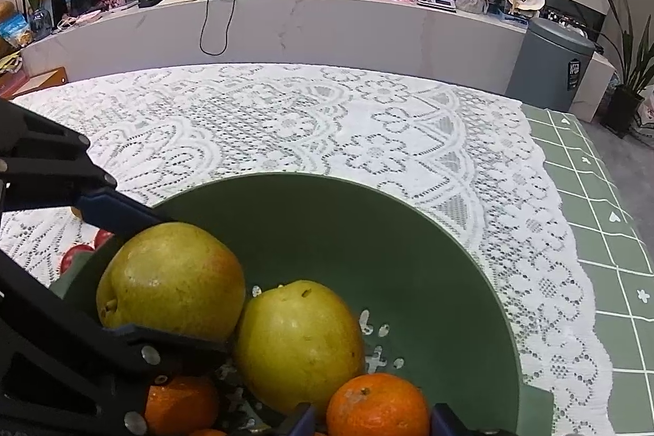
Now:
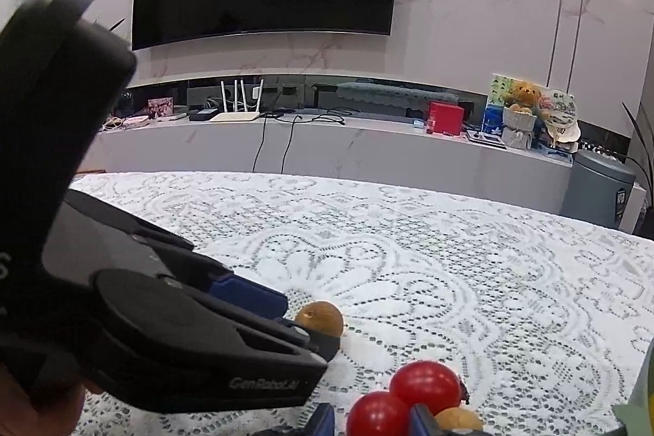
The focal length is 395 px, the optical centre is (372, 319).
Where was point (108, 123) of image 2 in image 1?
[63, 24]
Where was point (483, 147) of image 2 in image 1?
[431, 10]
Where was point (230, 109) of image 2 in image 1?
out of view
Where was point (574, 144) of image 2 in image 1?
[535, 12]
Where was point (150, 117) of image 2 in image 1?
[103, 10]
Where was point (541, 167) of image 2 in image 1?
[493, 32]
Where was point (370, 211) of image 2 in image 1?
[195, 95]
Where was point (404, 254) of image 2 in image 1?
[191, 132]
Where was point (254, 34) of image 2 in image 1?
out of view
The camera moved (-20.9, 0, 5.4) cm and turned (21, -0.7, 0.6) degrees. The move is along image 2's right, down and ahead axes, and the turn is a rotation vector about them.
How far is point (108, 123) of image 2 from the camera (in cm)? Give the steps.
Same point in image 1: (63, 24)
Lens distortion: too large to triangulate
Estimated depth ≈ 145.6 cm
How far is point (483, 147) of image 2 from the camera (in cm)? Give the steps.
Same point in image 1: (431, 10)
Lens distortion: too large to triangulate
Estimated depth ≈ 134.4 cm
